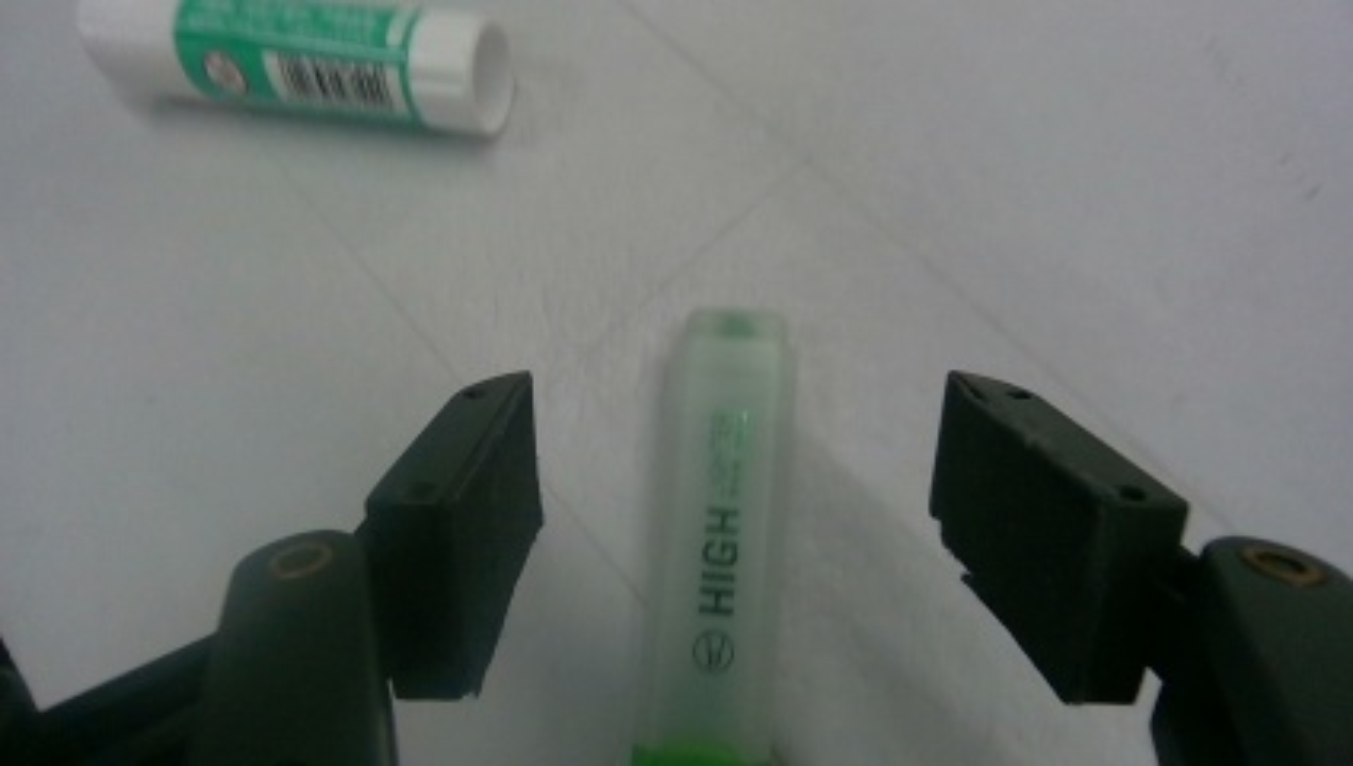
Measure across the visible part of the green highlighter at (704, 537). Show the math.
Actual span ≈ 2.2 cm
Endpoints: (660, 535), (781, 543)
Span in pixels = √((781 − 660)² + (543 − 535)²) = 121 px
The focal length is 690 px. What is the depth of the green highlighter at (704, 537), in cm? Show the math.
Distance = focal length × actual span ÷ span in pixels = 690 × 2.2 ÷ 121 = 12.5 cm
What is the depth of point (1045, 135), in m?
0.156
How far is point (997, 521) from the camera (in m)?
0.086
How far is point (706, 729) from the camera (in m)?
0.117
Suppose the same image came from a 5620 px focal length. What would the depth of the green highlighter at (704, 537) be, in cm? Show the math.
Distance = focal length × actual span ÷ span in pixels = 5620 × 2.2 ÷ 121 = 102.2 cm
